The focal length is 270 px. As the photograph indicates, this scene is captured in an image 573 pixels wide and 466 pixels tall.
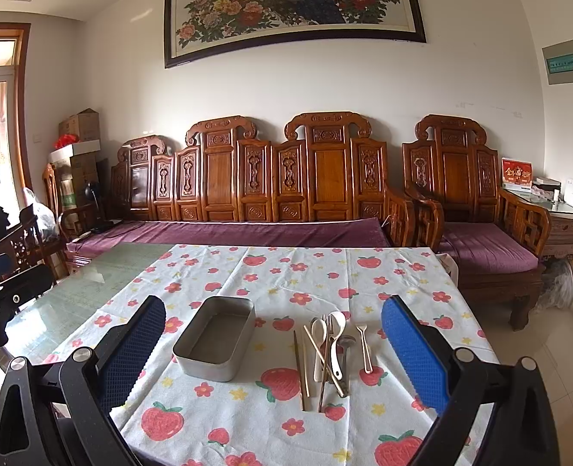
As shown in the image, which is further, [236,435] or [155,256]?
[155,256]

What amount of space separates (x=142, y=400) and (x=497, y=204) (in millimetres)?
1929

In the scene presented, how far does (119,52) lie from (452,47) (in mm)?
2577

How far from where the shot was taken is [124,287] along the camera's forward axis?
743 mm

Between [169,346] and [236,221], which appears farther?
[236,221]

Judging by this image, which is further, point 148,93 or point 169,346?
point 148,93

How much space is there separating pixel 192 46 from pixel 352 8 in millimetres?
1126

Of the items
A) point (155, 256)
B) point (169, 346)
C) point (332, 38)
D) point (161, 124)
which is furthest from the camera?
point (161, 124)

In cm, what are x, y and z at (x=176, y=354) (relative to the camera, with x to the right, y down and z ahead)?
(-21.0, 23.7, 44.3)

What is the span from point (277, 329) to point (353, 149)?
1225mm

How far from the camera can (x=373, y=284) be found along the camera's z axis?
717 mm

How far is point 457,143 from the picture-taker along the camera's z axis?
1.33 m

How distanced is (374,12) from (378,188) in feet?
3.81

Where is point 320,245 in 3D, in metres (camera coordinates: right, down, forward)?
(0.161, 0.057, 1.238)

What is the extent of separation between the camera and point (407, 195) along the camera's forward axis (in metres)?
1.21

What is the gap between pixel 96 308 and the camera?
0.63 m

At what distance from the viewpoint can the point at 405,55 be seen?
125.7cm

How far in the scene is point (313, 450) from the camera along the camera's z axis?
0.29 m

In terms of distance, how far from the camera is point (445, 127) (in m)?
1.33

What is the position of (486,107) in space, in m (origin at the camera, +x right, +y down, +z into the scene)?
(1.348, -0.810, 1.235)

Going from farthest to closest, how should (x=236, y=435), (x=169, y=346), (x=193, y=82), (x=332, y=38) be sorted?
(x=193, y=82), (x=332, y=38), (x=169, y=346), (x=236, y=435)

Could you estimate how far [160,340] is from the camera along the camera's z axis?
53.1 cm

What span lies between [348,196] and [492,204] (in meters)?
0.99
